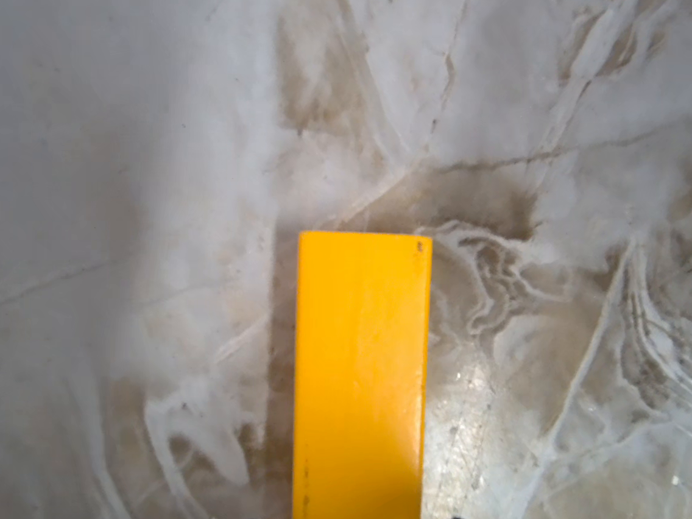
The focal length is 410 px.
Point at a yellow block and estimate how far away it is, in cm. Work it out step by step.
Pixel: (361, 330)
Edge pixels: (294, 442), (422, 446)
Size in pixels = √((422 − 294)² + (446 − 442)²) = 128 px
Actual size ≈ 2.9 cm
Distance from the camera = focal length × actual size / size in pixels = 410 × 2.9 / 128 = 9.3 cm
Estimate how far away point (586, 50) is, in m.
0.109
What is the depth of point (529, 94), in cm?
10.8
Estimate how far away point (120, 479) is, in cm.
10.1
